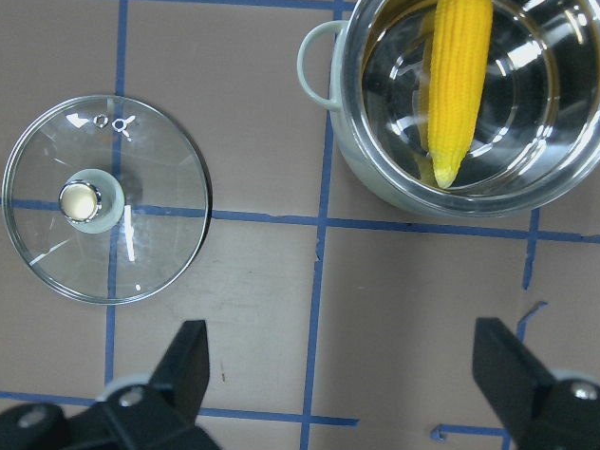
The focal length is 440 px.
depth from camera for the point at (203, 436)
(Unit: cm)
It's roughly 7.9 cm from the lens.
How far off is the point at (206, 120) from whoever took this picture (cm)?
The point at (206, 120) sits about 50.6 cm away.
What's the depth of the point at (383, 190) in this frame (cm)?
That's 41.7 cm.
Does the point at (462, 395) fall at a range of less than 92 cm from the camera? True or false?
True.
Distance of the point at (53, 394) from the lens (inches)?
I'd estimate 21.4 in.
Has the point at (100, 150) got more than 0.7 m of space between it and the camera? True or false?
False.
